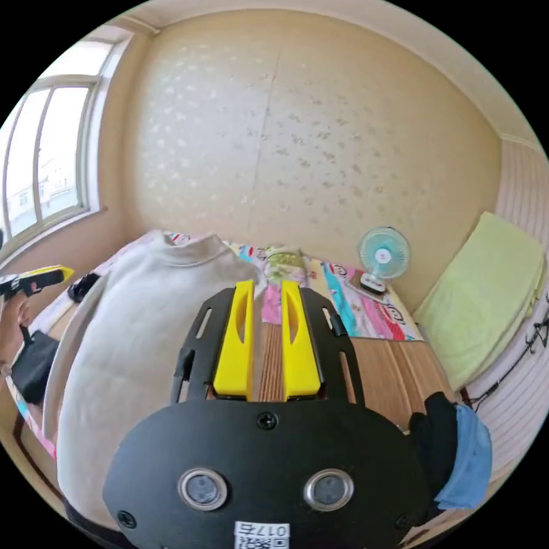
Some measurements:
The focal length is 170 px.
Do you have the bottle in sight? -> no
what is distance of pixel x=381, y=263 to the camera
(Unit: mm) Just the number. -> 1171
